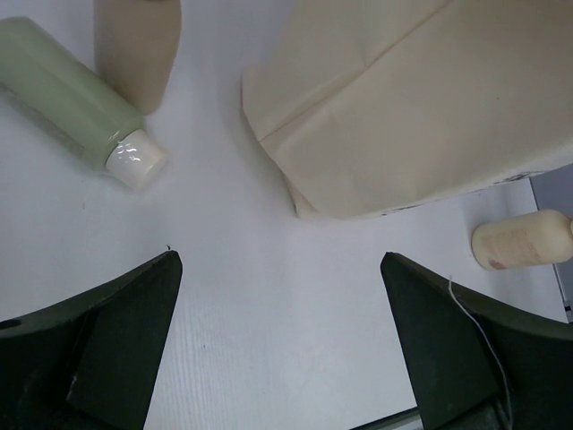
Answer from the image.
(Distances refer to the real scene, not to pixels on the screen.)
Could you work out the distance between point <282, 279> and point <479, 238>? A rough figure will do.
=> 355 millimeters.
How far is point <542, 385> from where the picture was taken? A rough figure will do.
=> 60 millimeters.
Point <479, 238> is further than point <100, 90> by how much? A rough figure will do.
=> 266 millimeters.
